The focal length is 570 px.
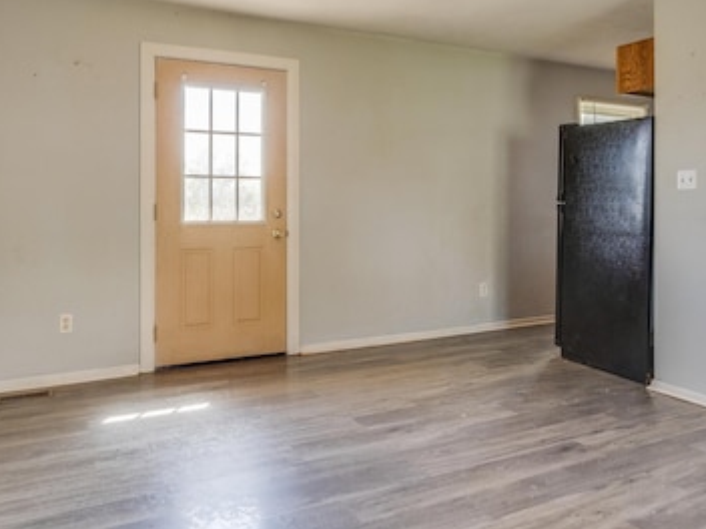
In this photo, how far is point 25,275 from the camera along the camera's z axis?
342 cm

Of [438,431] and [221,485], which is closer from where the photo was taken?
[221,485]

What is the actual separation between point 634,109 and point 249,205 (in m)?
4.33

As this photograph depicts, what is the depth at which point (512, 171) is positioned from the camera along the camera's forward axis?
16.8 feet

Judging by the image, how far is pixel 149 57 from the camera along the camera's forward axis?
11.8 ft

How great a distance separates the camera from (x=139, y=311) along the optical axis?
12.3 ft

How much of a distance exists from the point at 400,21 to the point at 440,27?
0.35 meters

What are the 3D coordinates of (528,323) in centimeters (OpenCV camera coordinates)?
(160, 52, 533)

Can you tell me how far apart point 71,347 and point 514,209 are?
372 cm

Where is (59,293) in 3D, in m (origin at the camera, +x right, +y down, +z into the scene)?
(-1.82, 0.17, 3.52)

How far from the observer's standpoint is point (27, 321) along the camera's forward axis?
3455 millimetres

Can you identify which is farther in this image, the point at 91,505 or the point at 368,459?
the point at 368,459

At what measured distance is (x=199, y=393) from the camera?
11.2ft

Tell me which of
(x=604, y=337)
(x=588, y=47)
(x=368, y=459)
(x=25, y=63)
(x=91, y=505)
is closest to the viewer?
(x=91, y=505)

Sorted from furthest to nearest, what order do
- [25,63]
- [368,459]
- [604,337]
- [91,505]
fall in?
[604,337]
[25,63]
[368,459]
[91,505]

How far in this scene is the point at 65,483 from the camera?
2335mm

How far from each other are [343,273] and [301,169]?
870 millimetres

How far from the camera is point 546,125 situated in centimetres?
528

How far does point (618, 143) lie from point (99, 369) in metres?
3.66

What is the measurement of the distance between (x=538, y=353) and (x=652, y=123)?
1.83 metres

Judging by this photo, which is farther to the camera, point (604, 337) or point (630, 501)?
point (604, 337)

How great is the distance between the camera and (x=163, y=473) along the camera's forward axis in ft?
7.94

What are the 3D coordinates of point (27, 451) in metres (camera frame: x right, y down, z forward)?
(-1.47, 0.83, 2.61)
